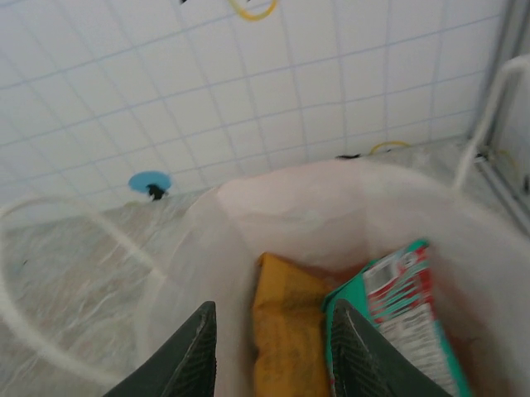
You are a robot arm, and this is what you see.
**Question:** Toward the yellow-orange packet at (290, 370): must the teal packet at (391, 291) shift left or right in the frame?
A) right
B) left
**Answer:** B)

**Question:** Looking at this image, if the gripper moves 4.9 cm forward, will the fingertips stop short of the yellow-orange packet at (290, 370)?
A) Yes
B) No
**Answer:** A)

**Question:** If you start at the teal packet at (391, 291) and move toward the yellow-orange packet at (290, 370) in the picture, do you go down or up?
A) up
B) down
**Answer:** B)

